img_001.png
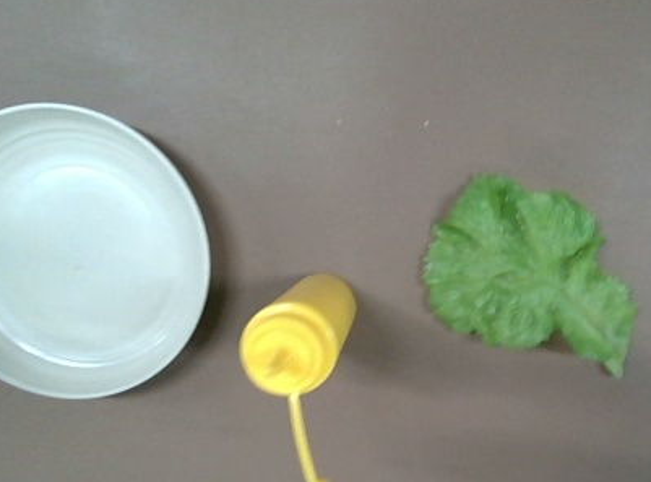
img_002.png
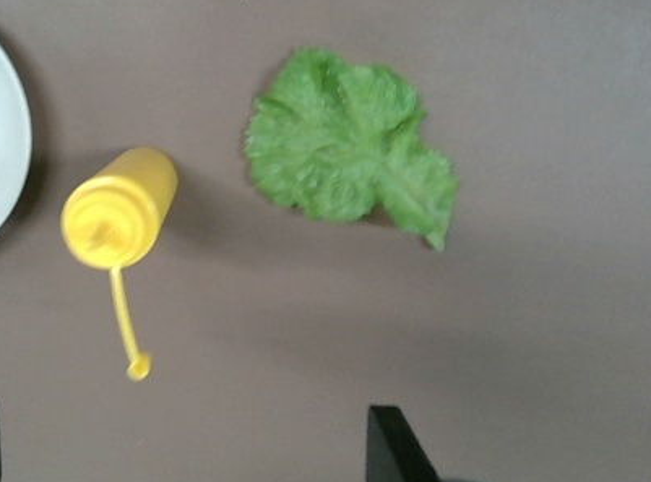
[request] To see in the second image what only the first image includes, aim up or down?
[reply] up
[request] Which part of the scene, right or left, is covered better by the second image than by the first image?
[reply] right
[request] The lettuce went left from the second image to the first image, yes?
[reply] no
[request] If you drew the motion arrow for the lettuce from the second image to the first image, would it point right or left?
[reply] right
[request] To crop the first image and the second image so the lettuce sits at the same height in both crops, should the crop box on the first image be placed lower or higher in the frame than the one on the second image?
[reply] lower
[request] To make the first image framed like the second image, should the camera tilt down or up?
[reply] down
